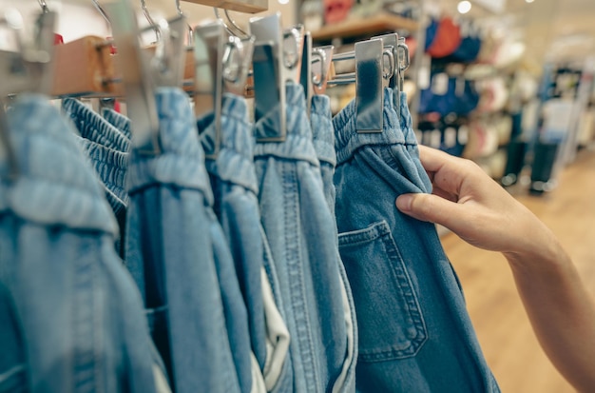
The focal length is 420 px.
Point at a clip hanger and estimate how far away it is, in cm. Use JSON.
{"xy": [219, 72], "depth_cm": 25.4}
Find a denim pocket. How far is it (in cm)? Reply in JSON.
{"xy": [382, 295], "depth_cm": 37.2}
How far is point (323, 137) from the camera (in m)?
0.318
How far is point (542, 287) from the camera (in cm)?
50.4
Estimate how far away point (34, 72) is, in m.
0.212
